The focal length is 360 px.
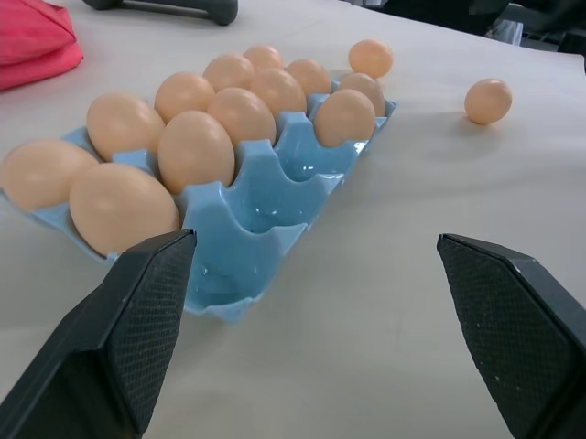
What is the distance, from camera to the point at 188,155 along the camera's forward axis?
171mm

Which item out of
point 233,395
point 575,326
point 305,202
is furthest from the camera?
point 305,202

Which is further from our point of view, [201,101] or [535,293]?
[201,101]

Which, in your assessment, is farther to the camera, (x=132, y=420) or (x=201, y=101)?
(x=201, y=101)

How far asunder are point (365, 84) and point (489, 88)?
4.95 inches

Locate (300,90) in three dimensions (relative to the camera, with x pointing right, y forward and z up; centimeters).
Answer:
(0.6, 24.2, 8.9)

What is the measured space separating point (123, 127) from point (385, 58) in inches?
11.34

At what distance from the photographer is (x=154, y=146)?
19.5 centimetres

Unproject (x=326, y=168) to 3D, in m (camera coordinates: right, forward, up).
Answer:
(0.020, 0.215, 0.031)

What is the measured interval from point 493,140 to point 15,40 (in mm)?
407

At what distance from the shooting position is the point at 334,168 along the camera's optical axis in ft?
0.699

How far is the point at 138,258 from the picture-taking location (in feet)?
0.243

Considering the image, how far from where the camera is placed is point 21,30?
11.94 inches

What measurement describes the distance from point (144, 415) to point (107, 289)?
2.5 cm

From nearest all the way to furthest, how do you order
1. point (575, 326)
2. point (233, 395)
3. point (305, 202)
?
point (575, 326) < point (233, 395) < point (305, 202)

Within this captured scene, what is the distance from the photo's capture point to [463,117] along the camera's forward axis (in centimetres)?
34.7

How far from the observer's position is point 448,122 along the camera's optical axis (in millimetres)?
334

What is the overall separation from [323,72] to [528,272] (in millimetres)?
232

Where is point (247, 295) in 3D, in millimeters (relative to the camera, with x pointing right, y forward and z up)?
(-18, 150, -31)

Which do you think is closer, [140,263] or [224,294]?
[140,263]

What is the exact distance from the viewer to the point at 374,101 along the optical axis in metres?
0.258

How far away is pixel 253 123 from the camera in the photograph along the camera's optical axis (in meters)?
0.199

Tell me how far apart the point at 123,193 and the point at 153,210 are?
13 millimetres
